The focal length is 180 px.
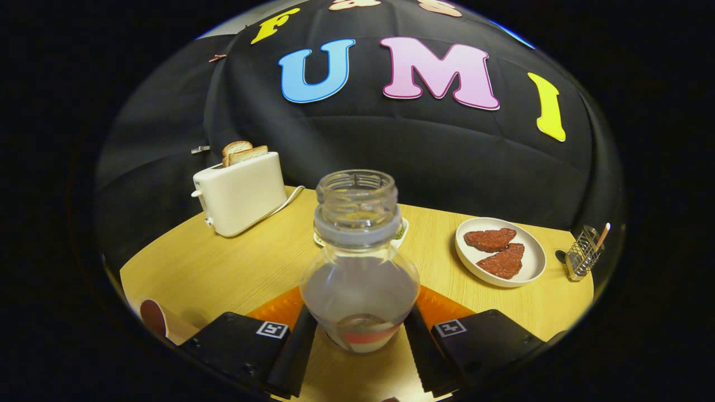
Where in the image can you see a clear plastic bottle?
(359, 262)

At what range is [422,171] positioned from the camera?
49.7cm

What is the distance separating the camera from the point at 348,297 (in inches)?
3.12

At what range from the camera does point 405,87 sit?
393mm

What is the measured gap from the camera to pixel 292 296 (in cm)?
11.0

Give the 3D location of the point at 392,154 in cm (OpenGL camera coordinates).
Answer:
(8.9, 17.7, -50.4)

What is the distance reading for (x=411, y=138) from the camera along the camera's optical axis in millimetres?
464

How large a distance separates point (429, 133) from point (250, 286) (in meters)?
0.559

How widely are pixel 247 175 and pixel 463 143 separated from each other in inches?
21.65

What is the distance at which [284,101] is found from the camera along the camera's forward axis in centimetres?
51.8

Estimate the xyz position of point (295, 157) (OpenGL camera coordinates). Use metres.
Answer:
(-0.238, 0.213, -0.610)

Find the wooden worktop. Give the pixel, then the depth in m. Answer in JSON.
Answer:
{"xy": [223, 268], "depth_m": 0.248}

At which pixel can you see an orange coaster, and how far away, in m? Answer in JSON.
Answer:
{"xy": [441, 307], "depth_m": 0.091}

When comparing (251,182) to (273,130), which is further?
(273,130)

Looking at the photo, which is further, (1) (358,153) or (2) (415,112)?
(1) (358,153)

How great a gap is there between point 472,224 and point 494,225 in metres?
0.061

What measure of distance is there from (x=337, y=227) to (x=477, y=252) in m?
0.281

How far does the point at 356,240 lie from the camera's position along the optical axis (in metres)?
0.074

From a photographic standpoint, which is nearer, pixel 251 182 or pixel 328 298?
pixel 328 298

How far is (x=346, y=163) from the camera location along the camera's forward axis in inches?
22.15
